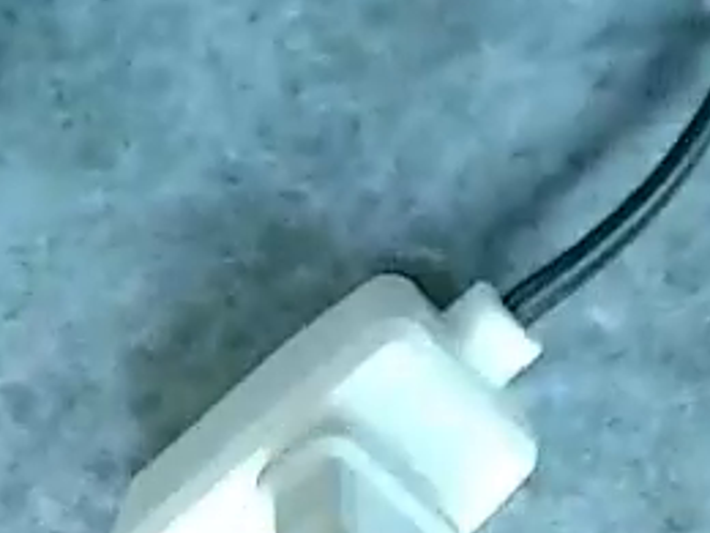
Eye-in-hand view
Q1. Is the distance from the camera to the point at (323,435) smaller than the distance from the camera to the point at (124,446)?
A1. yep

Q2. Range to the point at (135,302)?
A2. 157 millimetres

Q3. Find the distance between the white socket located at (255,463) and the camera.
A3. 145 millimetres

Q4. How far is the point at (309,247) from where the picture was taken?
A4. 155 millimetres

